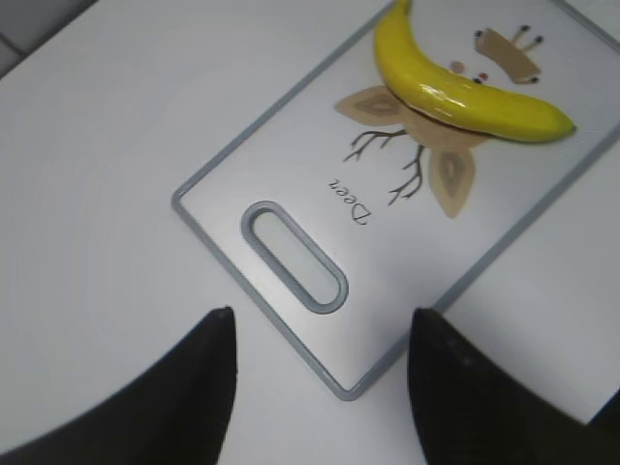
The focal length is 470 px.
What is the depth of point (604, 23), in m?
0.408
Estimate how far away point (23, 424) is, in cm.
38.6
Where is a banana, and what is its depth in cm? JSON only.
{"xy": [463, 104], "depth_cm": 36.6}
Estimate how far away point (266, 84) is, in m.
0.427
